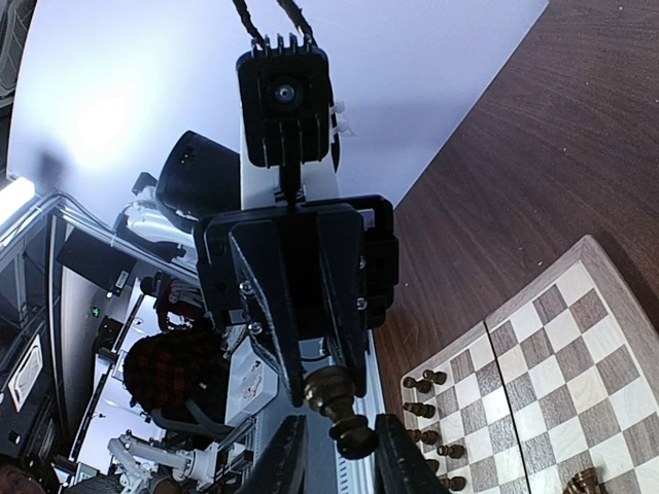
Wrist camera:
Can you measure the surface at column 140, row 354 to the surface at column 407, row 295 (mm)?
1234 mm
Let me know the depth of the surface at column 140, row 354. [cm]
126.0 cm
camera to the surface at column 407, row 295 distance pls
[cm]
54.0 cm
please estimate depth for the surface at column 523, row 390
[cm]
26.4 cm
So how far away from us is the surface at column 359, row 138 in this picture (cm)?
67.3 cm
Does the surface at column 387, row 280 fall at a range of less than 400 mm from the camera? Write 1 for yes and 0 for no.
1
